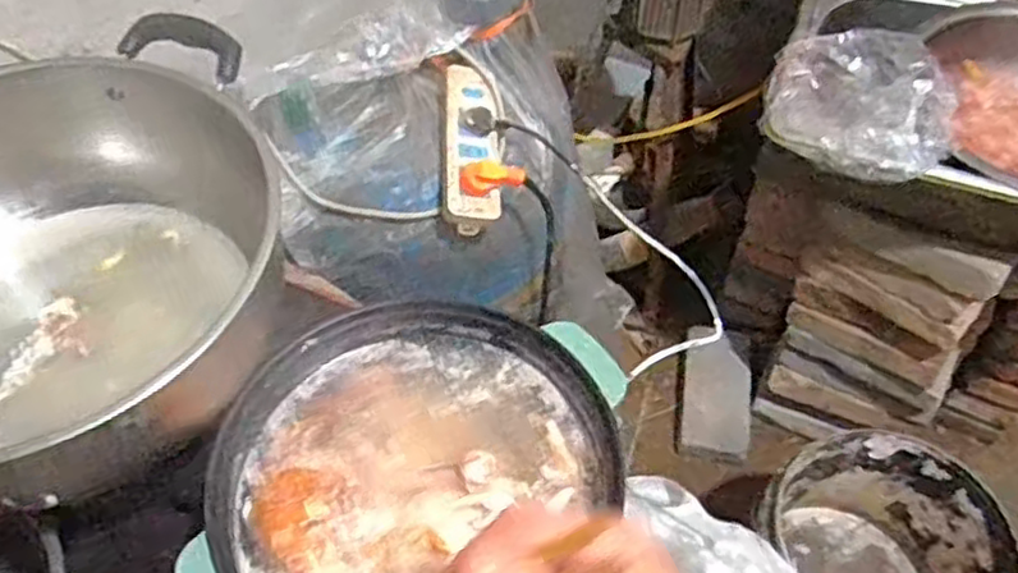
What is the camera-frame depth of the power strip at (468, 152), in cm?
86.2
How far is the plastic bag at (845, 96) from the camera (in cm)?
100.0
